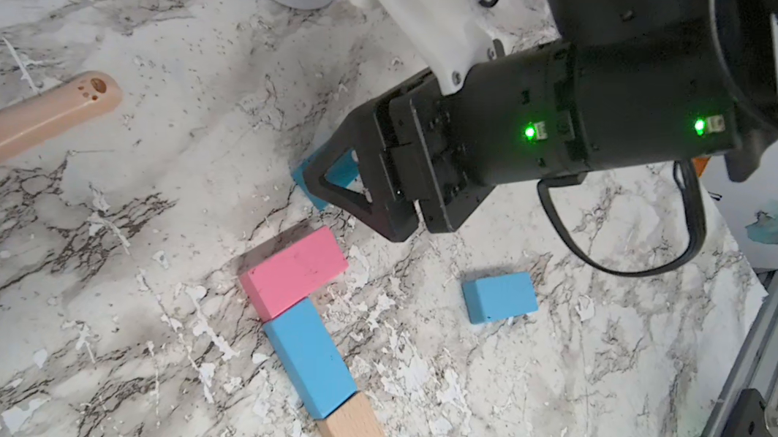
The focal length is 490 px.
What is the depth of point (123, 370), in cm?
24.5
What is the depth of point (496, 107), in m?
0.199
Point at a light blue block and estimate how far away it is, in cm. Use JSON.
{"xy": [344, 174], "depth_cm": 28.8}
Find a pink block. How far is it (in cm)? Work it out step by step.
Pixel: (309, 262)
Endpoints: (250, 300), (338, 247)
Size in pixels = √((338 − 250)² + (300 − 247)²) = 103 px
True size ≈ 6.2 cm
Depth = focal length × true size / size in pixels = 490 × 6.2 / 103 = 29.5 cm
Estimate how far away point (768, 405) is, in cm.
50.3
